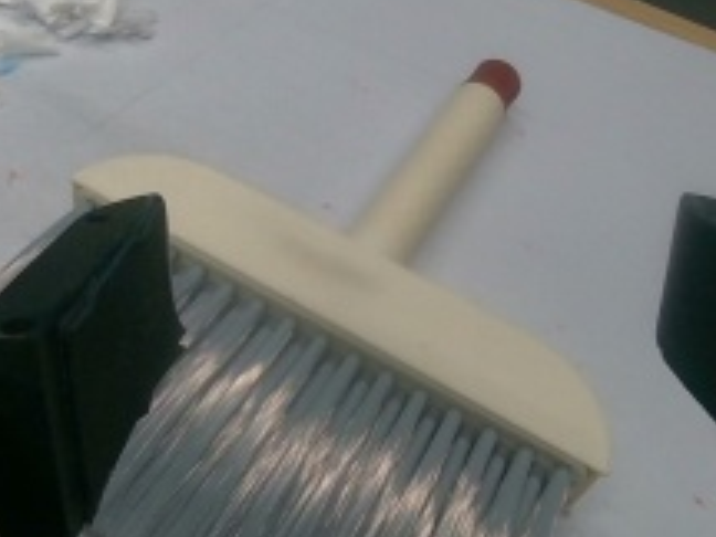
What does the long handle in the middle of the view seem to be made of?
It looks like it is made of plastic.
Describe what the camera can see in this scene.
A cream-coloured brush with a red-tipped handle and grey bristles lies on a pale surface. Dark gripper fingers show at the left and right edges. Some crumpled whitish material is in the top left corner.
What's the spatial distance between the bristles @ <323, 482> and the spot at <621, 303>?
139 millimetres
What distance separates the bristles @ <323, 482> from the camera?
166 millimetres
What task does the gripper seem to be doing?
Possibly reaching to pick something up
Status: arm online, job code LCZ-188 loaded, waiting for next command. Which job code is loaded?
LCZ-188
